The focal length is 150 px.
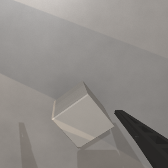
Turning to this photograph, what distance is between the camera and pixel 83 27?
0.172 metres

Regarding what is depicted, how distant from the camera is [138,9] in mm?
175

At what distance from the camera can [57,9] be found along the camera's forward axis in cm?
16.2

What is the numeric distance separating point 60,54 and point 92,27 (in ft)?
0.151

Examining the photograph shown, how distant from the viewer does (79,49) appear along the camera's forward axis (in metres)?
0.179

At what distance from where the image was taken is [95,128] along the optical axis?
16.2 cm

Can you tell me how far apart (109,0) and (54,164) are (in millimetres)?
228

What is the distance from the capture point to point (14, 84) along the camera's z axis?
18.2 cm

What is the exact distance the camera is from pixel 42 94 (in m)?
0.191

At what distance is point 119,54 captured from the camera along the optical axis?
18.7cm

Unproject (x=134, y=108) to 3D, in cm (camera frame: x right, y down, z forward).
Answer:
(6.2, 3.1, 21.2)

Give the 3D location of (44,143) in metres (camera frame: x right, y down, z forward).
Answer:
(-0.056, 0.085, 0.214)

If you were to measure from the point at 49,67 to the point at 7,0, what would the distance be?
0.086 meters

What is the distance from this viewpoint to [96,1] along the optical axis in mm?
166

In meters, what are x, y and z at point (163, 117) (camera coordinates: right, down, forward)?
(0.098, 0.043, 0.221)
